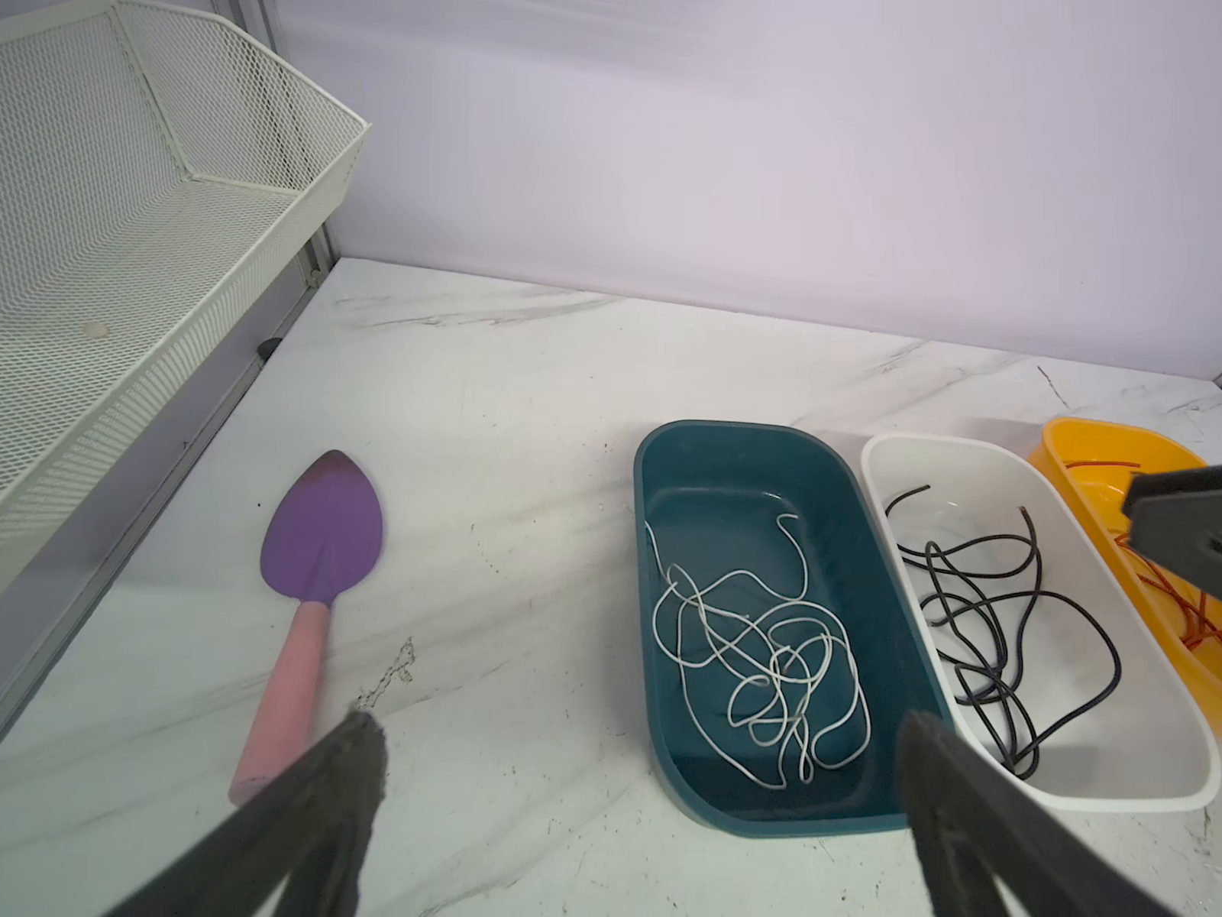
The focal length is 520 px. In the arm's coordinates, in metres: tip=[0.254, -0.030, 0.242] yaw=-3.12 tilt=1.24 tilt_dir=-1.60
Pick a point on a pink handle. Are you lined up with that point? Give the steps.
Pink handle: at (275, 746)
Where the gripper would land if lowered vertically: (573, 901)
Gap right in the picture ≈ -0.148 m
Gap up in the picture ≈ 0.050 m
Picture right, in the arm's axes = (cos(yaw), sin(yaw)) = (cos(-3.12), sin(-3.12)) = (-1.000, -0.022)
Picture up, in the arm's axes = (-sin(yaw), cos(yaw)) = (0.022, -1.000)
Move = gap right * picture right + gap up * picture up = -0.148 * (-1.000, -0.022) + 0.050 * (0.022, -1.000) = (0.149, -0.047) m
Target = tip + move = (0.254, -0.030) + (0.149, -0.047) = (0.403, -0.077) m
Length of the move = sqrt(0.149^2 + (-0.047)^2) = 0.156 m
Lined up (within 0.02 m)? 0.156 >= 0.02, so no
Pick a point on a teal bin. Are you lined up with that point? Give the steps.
Teal bin: at (718, 475)
Where the gripper would land if lowered vertically: (573, 901)
Gap right in the picture ≈ 0.093 m
Gap up in the picture ≈ 0.247 m
Picture right, in the arm's axes = (cos(yaw), sin(yaw)) = (cos(-3.12), sin(-3.12)) = (-1.000, -0.022)
Picture up, in the arm's axes = (-sin(yaw), cos(yaw)) = (0.022, -1.000)
Move = gap right * picture right + gap up * picture up = 0.093 * (-1.000, -0.022) + 0.247 * (0.022, -1.000) = (-0.088, -0.249) m
Target = tip + move = (0.254, -0.030) + (-0.088, -0.249) = (0.166, -0.279) m
Length of the move = sqrt((-0.088)^2 + (-0.249)^2) = 0.264 m
Lined up (within 0.02 m)? 0.264 >= 0.02, so no
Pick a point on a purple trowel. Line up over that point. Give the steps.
Purple trowel: at (326, 529)
Where the gripper would land if lowered vertically: (573, 901)
Gap right in the picture ≈ -0.182 m
Gap up in the picture ≈ 0.180 m
Picture right, in the arm's axes = (cos(yaw), sin(yaw)) = (cos(-3.12), sin(-3.12)) = (-1.000, -0.022)
Picture up, in the arm's axes = (-sin(yaw), cos(yaw)) = (0.022, -1.000)
Move = gap right * picture right + gap up * picture up = -0.182 * (-1.000, -0.022) + 0.180 * (0.022, -1.000) = (0.186, -0.176) m
Target = tip + move = (0.254, -0.030) + (0.186, -0.176) = (0.440, -0.206) m
Length of the move = sqrt(0.186^2 + (-0.176)^2) = 0.256 m
Lined up before moving (within 0.02 m)? 0.256 >= 0.02, so no
